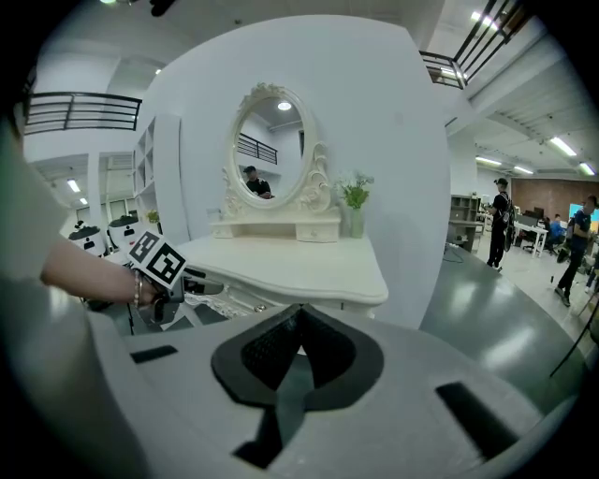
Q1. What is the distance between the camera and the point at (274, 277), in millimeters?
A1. Around 322 millimeters.

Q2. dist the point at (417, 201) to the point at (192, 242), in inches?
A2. Approximately 47 inches.

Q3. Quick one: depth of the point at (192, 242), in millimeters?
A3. Approximately 714 millimeters.

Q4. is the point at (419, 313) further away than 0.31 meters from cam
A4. yes

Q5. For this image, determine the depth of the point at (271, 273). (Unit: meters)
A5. The depth is 0.34 meters.

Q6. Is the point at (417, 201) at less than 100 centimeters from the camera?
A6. yes

